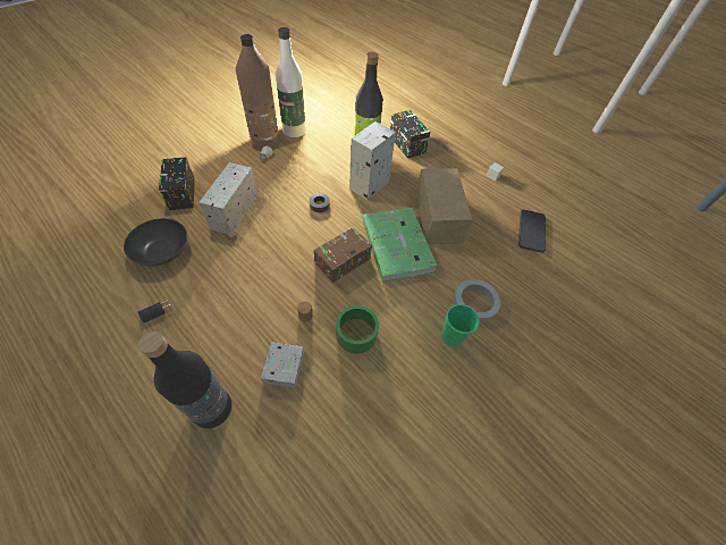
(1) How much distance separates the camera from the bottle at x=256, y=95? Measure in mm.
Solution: 1046
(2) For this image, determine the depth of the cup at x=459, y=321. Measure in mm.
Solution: 853
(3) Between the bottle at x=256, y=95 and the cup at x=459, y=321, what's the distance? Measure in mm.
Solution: 791
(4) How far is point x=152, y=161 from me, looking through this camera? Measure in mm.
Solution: 1142
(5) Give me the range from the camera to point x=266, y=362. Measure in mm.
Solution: 781
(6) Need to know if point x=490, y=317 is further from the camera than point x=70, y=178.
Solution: No.
